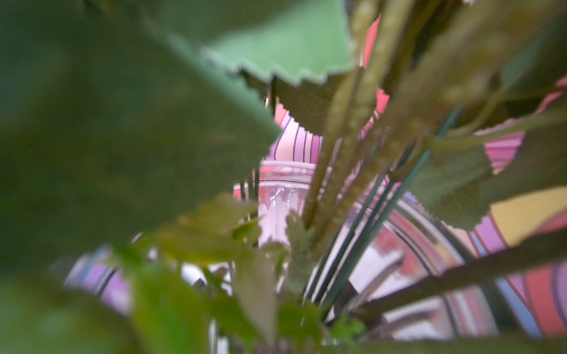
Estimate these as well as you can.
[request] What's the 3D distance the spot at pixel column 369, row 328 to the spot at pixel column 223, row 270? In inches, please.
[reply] 4
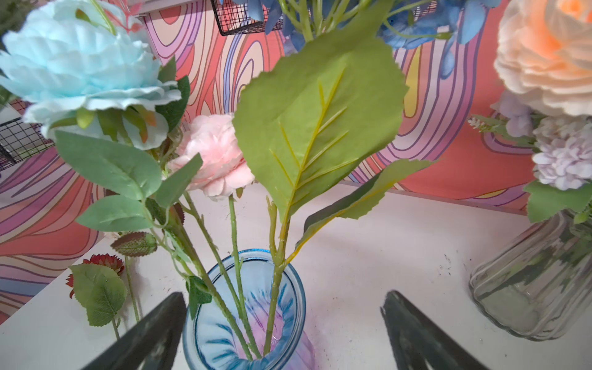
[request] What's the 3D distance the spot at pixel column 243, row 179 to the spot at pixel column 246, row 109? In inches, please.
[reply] 2
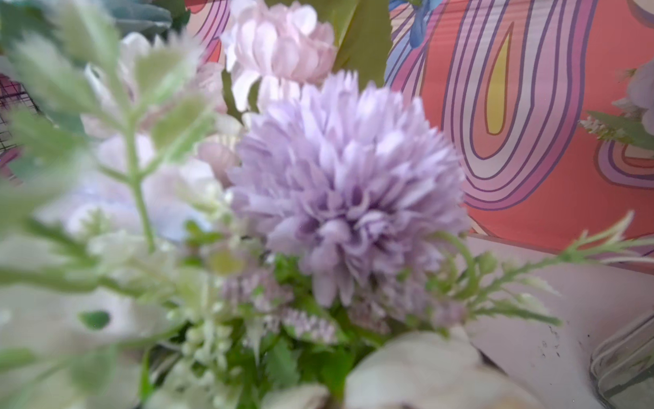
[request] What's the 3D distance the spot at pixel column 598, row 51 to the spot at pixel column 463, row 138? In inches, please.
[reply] 7
